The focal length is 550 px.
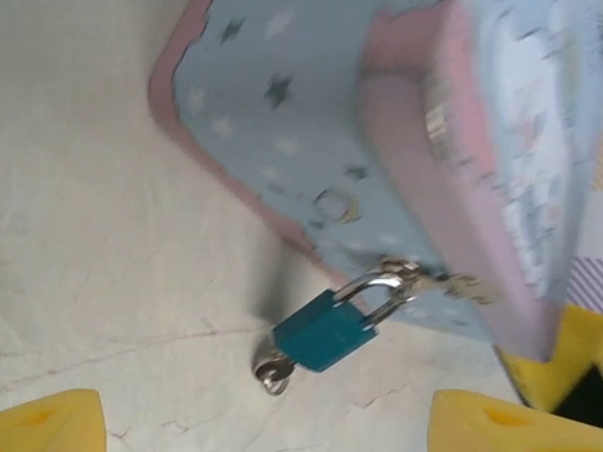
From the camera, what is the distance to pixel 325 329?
0.172m

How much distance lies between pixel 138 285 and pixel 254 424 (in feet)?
0.253

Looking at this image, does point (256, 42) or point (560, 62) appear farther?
point (560, 62)

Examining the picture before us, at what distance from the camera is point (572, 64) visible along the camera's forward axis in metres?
0.185

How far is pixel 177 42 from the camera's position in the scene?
136 mm

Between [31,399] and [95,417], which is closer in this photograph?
[95,417]

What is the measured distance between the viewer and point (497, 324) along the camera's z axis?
190mm

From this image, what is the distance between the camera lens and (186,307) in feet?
0.512

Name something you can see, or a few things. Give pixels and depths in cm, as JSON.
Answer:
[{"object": "padlock", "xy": [323, 328], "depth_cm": 17.2}, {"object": "key", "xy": [272, 370], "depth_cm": 19.0}, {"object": "tin", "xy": [383, 56], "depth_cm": 10.0}]

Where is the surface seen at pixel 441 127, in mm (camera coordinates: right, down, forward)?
(26, -18, 102)

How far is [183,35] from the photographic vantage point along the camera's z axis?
0.136 metres

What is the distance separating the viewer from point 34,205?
0.114 metres

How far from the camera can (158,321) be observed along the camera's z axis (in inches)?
5.82

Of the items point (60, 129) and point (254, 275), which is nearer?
point (60, 129)

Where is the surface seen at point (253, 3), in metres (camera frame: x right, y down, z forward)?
(-0.011, -0.052, 0.127)

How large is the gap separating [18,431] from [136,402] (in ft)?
0.243

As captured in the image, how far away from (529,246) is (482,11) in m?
0.080

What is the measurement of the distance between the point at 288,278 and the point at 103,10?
0.109m
